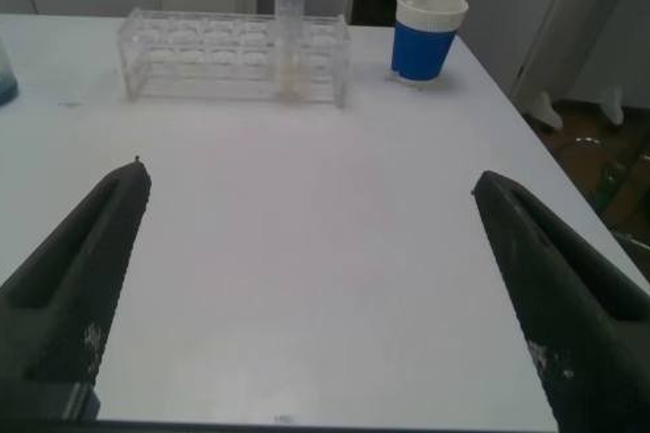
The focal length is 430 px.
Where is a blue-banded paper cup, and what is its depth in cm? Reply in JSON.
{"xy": [430, 19], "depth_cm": 45.5}
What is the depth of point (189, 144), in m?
0.415
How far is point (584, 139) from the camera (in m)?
1.592
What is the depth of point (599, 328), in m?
0.073
